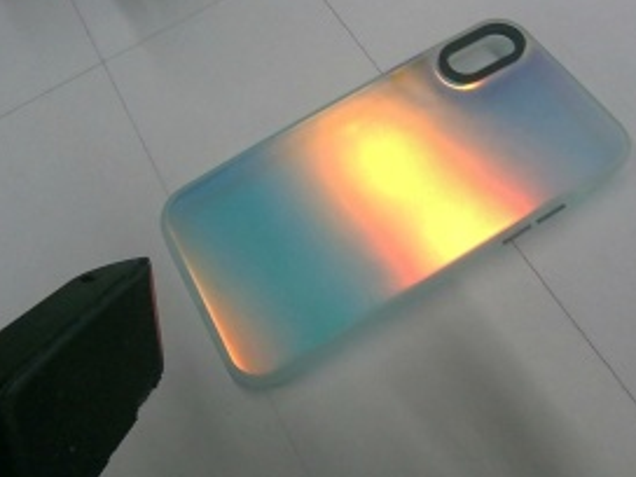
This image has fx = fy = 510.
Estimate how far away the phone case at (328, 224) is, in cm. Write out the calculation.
Real size ≈ 15.3 cm
Opposite edges: (196, 303), (572, 79)
Apparent size = √((572 - 196)² + (303 - 79)²) = 438 px
Depth = focal length × real size / apparent size = 510 × 15.3 / 438 = 17.8 cm
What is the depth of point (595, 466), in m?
0.142
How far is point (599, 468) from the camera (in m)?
0.141
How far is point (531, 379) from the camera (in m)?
0.151
